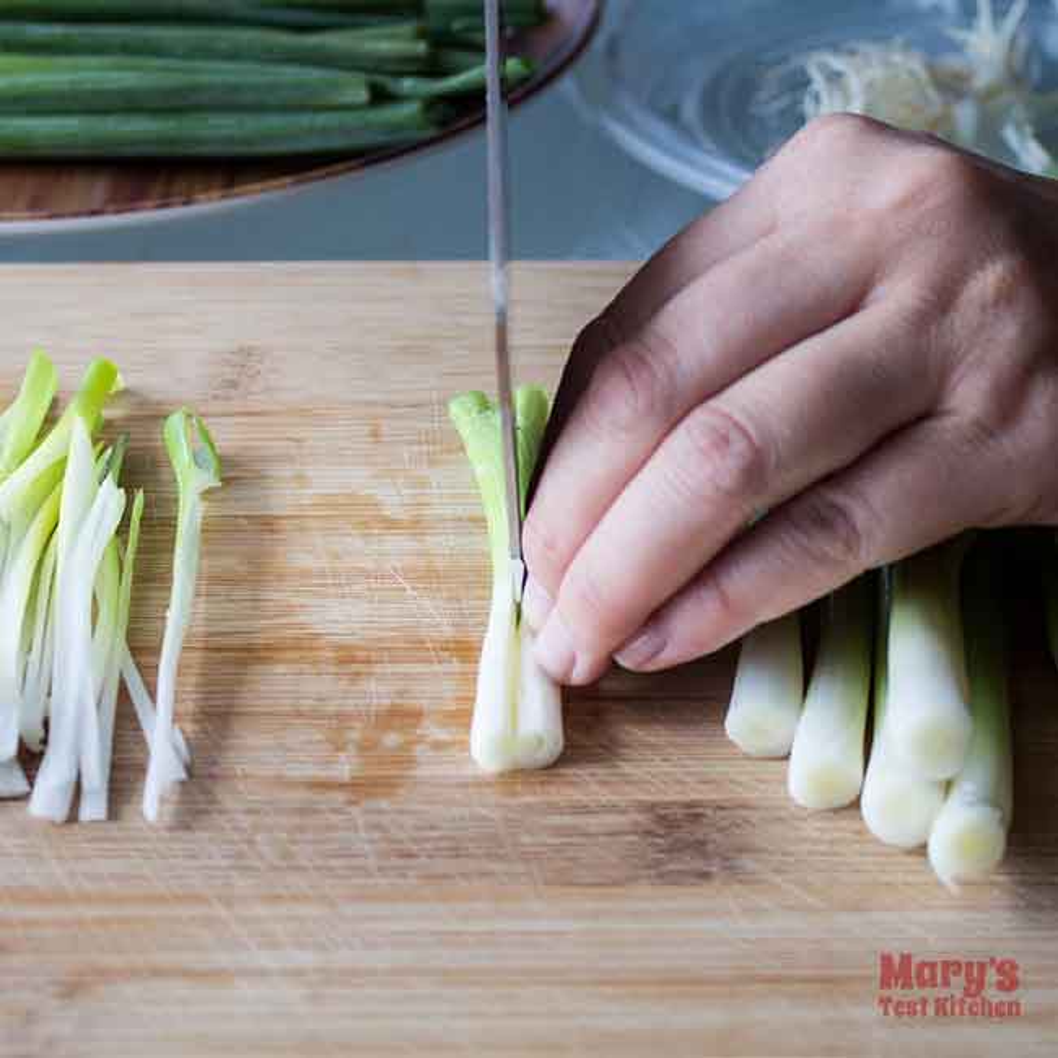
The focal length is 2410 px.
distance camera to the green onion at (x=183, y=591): 15 in
